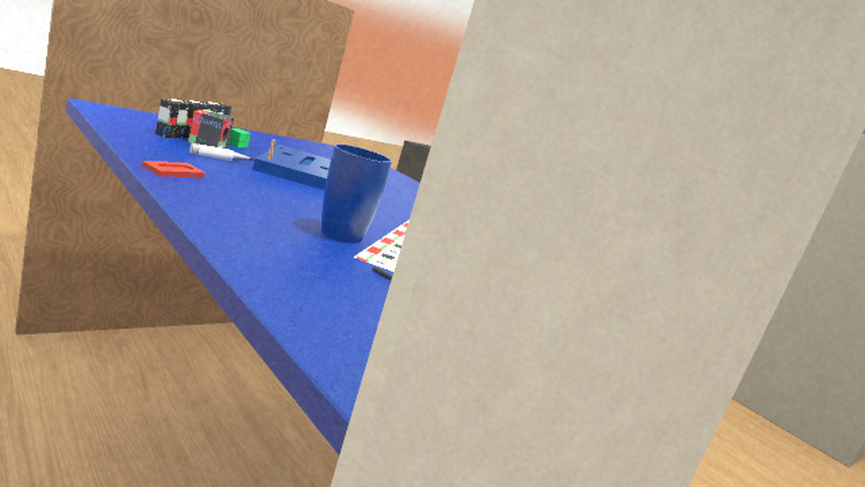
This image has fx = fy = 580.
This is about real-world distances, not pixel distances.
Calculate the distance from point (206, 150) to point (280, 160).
123 mm.
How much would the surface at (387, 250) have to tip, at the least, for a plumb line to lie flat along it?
90 deg.
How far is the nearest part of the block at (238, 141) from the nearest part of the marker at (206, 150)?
119 mm.
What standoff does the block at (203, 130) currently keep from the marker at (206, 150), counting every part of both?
54 mm.
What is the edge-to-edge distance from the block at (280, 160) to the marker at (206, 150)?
9 mm.
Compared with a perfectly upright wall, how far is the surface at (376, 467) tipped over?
0 deg.
